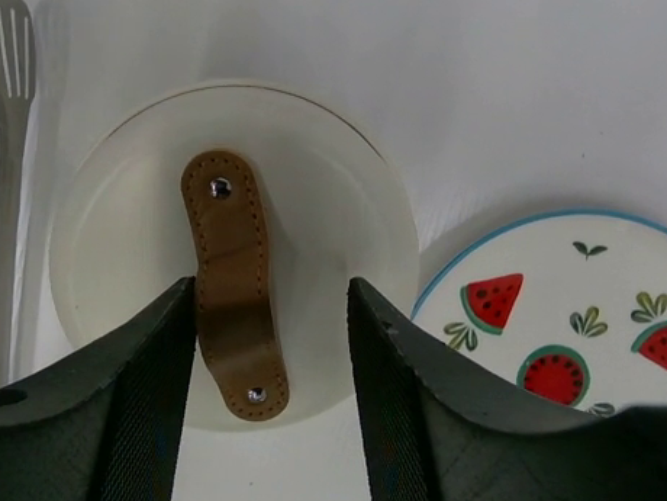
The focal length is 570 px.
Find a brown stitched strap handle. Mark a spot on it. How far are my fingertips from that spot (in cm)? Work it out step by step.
Where the fingertips would meet: at (268, 285), depth ≈ 14.9 cm
Brown stitched strap handle: at (235, 327), depth ≈ 14.6 cm
Forward = object depth - fingertip depth = 14.6 - 14.9 = -0.3 cm
Right of the fingertips ≈ -0.8 cm
Down from the fingertips ≈ 1.0 cm
Straight-line distance = sqrt(forward^2 + right^2 + down^2) = sqrt((-0.3)^2 + (-0.8)^2 + 1.0^2) = 1.3 cm
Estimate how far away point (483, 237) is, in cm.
30.6
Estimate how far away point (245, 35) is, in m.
0.312
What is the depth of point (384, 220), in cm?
15.4
